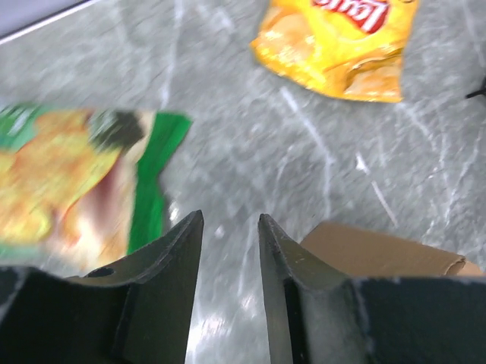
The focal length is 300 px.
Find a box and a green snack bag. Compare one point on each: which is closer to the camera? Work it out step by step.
Box: pixel (360, 253), depth ≈ 23.7 cm
Green snack bag: pixel (81, 199), depth ≈ 20.0 cm
Compare the depths: 20.0 < 23.7
Answer: green snack bag
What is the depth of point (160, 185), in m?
0.306
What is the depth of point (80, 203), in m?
0.199
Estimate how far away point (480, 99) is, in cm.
36.5
